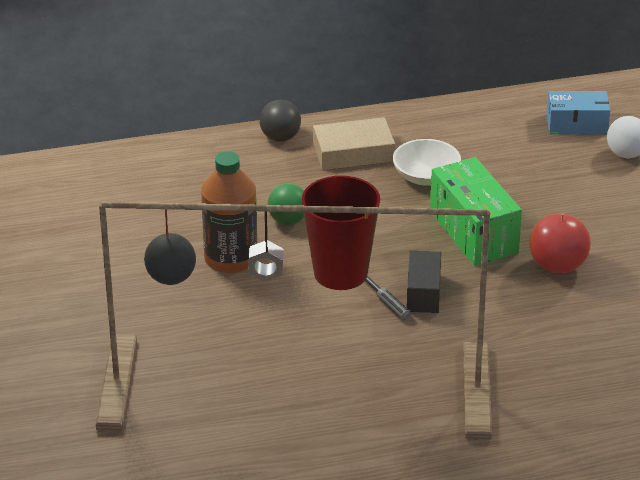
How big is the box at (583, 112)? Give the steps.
True size ≈ 8.4 cm
Opposite edges: (547, 112), (609, 112)
Apparent size = 609 - 547 = 62 px
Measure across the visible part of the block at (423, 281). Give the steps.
True size ≈ 3.8 cm
Opposite edges: (408, 281), (439, 282)
Apparent size = sqrt((439 - 408)^2 + (282 - 281)^2) = 31 px
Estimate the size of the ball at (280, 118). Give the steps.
True size ≈ 5.5 cm
Opposite edges: (280, 100), (280, 141)
Apparent size = 141 - 100 = 41 px
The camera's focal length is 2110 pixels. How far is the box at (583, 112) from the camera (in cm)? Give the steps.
Distance = focal length * true size / apparent size = 2110 * 8.4 / 62 = 285.9 cm
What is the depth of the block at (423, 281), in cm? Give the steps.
Distance = focal length * true size / apparent size = 2110 * 3.8 / 31 = 258.6 cm
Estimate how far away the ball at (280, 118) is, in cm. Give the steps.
Distance = focal length * true size / apparent size = 2110 * 5.5 / 41 = 283.0 cm
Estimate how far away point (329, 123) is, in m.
2.911
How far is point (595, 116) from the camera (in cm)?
287.0
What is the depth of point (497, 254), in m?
2.665
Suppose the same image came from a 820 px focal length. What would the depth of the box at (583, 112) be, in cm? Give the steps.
Distance = focal length * true size / apparent size = 820 * 8.4 / 62 = 111.1 cm
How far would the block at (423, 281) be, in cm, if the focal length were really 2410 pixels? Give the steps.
Distance = focal length * true size / apparent size = 2410 * 3.8 / 31 = 295.4 cm
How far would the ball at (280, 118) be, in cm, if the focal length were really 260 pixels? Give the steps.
Distance = focal length * true size / apparent size = 260 * 5.5 / 41 = 34.9 cm
